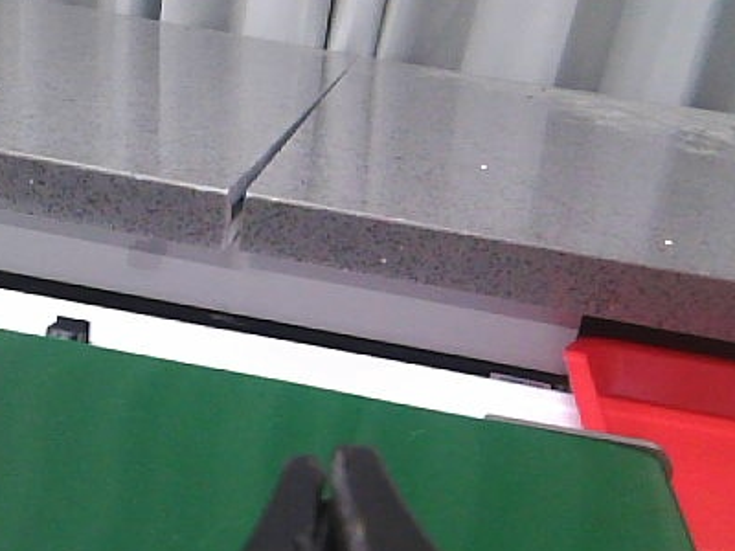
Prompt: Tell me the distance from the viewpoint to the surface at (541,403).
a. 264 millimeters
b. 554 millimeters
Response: b.

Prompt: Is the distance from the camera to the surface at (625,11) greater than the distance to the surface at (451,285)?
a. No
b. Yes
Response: b.

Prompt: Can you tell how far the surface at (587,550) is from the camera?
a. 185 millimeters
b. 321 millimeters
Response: b.

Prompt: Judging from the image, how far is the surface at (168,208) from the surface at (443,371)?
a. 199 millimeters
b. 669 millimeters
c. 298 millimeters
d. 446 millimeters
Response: a.

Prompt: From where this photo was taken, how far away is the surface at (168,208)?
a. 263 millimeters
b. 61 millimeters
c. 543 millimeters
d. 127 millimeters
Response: c.

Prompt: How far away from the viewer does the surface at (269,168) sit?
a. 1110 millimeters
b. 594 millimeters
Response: b.

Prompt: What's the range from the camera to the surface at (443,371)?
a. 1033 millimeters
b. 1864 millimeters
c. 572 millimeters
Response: c.

